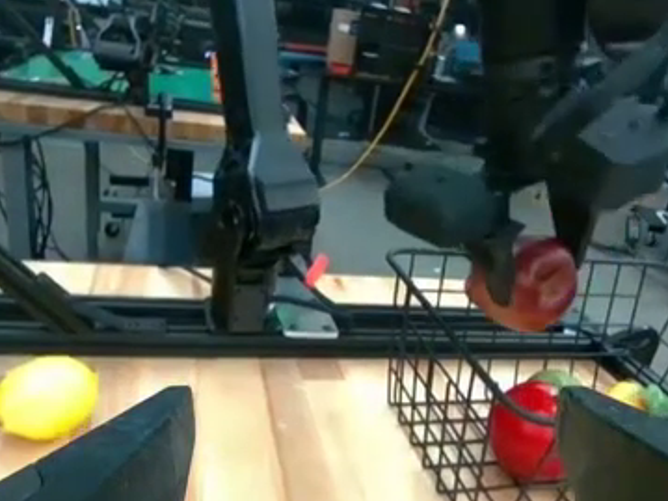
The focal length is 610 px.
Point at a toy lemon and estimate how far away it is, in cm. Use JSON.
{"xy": [45, 393], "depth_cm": 38.4}
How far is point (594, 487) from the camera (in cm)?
9.5
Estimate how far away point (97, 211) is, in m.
2.46
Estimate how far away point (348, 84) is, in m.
3.76
